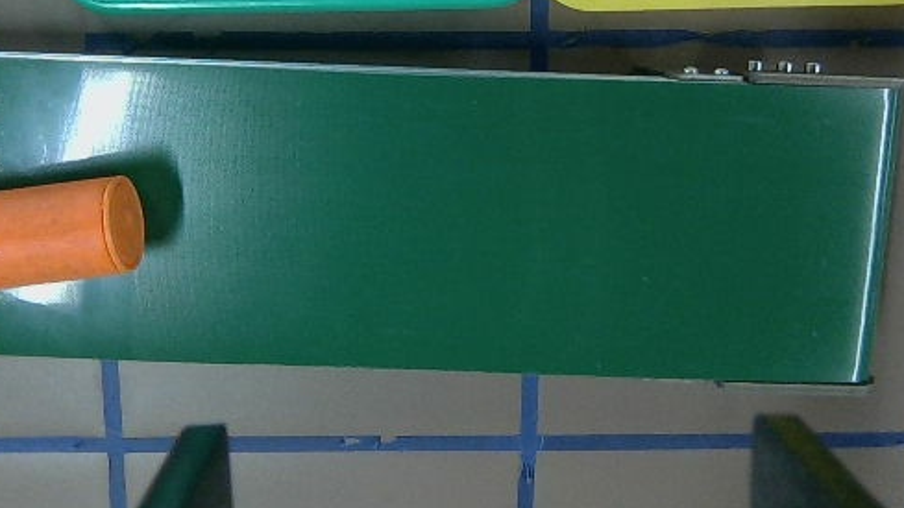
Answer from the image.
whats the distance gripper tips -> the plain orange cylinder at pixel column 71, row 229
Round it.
about 0.28 metres
